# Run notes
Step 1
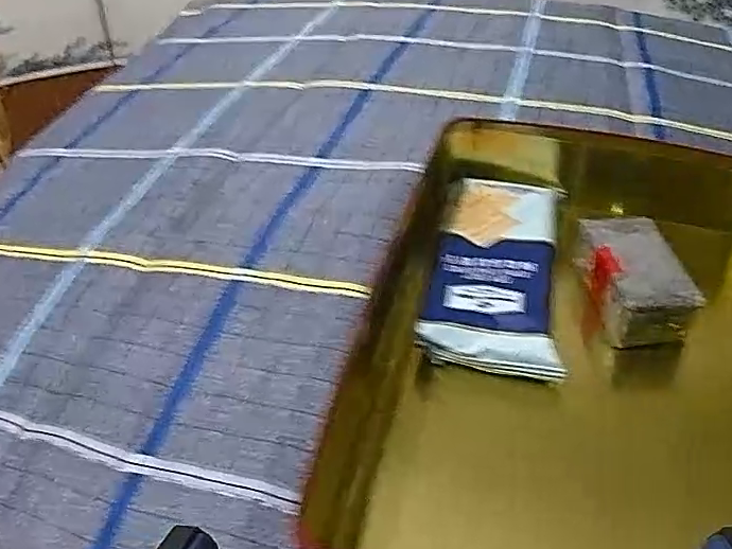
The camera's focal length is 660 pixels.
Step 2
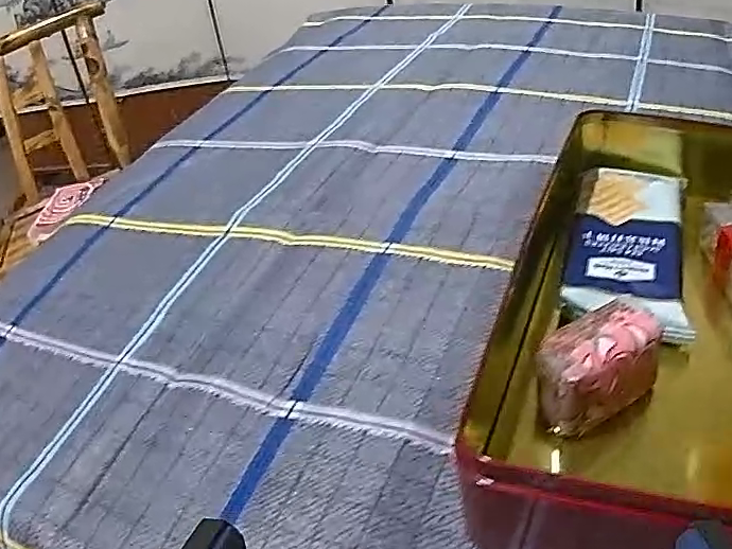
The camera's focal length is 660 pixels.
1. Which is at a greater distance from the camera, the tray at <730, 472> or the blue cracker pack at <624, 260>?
blue cracker pack
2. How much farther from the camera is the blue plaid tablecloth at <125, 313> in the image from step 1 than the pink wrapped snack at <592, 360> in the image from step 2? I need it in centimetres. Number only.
6.2
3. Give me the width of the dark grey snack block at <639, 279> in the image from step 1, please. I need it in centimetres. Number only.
4.5
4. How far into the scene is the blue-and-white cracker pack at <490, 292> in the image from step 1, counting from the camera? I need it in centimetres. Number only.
26.9
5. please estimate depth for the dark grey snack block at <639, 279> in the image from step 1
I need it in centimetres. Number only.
26.4
